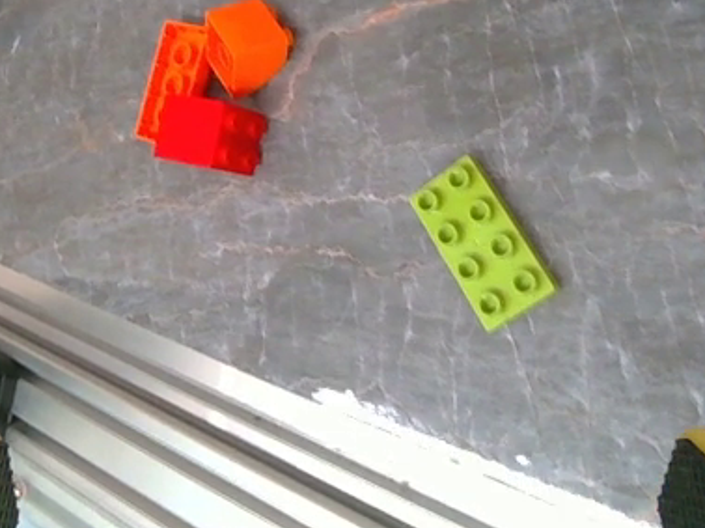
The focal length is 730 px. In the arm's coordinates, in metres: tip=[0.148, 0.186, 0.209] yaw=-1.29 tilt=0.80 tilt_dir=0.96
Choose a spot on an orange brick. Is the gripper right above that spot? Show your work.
Orange brick: at (183, 62)
Spot straight below the gripper: (635, 350)
Error right in the image ≈ -0.213 m
Error up in the image ≈ 0.139 m
Image right, in the arm's axes = (cos(yaw), sin(yaw)) = (cos(-1.29), sin(-1.29)) = (0.277, -0.961)
Image up, in the arm's axes = (-sin(yaw), cos(yaw)) = (0.961, 0.277)
Move = error right × image right + error up × image up = -0.213 × (0.277, -0.961) + 0.139 × (0.961, 0.277) = (0.075, 0.243) m
Goal = tip + move = (0.148, 0.186) + (0.075, 0.243) = (0.223, 0.429) m
Distance to move = √(0.075² + 0.243²) = 0.254 m
Lined up (within 0.02 m)? 0.254 ≥ 0.02, so no
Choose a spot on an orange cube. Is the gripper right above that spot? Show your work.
Orange cube: at (248, 40)
Spot straight below the gripper: (635, 350)
Error right in the image ≈ -0.157 m
Error up in the image ≈ 0.137 m
Image right, in the arm's axes = (cos(yaw), sin(yaw)) = (cos(-1.29), sin(-1.29)) = (0.277, -0.961)
Image up, in the arm's axes = (-sin(yaw), cos(yaw)) = (0.961, 0.277)
Move = error right × image right + error up × image up = -0.157 × (0.277, -0.961) + 0.137 × (0.961, 0.277) = (0.088, 0.189) m
Goal = tip + move = (0.148, 0.186) + (0.088, 0.189) = (0.236, 0.375) m
Distance to move = √(0.088² + 0.189²) = 0.208 m
Lined up (within 0.02 m)? 0.208 ≥ 0.02, so no
